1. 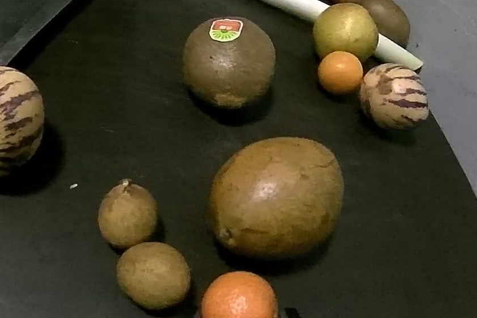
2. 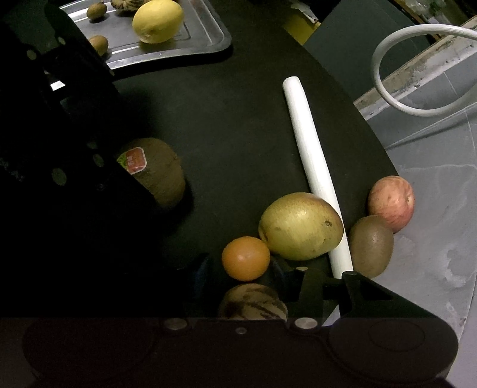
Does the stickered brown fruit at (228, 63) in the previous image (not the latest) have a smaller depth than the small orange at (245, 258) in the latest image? No
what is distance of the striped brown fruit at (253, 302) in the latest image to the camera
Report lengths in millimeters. About 137 mm
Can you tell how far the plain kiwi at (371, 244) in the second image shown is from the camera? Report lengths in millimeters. About 188 mm
